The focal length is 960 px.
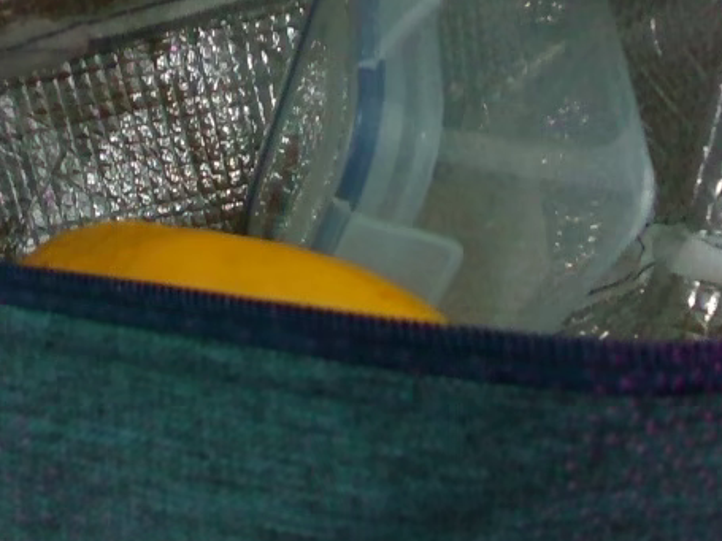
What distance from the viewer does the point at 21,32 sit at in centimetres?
27.6

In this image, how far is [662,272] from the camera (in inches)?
9.80

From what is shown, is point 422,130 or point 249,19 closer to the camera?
point 422,130

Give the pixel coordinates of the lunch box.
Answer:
(502,153)

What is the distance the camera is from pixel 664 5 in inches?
9.60

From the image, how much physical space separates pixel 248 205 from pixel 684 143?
0.406 feet

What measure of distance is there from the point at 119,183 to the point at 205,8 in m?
0.059

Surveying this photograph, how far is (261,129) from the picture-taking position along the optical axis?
0.297 meters

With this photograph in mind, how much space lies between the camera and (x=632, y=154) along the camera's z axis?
0.700ft

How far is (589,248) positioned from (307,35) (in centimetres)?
10.5

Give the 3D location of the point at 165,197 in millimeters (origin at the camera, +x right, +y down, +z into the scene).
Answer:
(-61, -23, 297)

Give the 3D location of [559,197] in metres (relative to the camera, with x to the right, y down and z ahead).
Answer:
(0.044, -0.016, 0.214)

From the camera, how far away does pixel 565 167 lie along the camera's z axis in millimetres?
213

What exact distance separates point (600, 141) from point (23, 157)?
0.172 meters

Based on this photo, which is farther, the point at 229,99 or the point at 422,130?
the point at 229,99

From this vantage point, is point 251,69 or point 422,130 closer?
point 422,130

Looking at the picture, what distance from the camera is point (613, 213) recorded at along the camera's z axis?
0.213 m

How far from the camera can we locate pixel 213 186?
0.976 ft
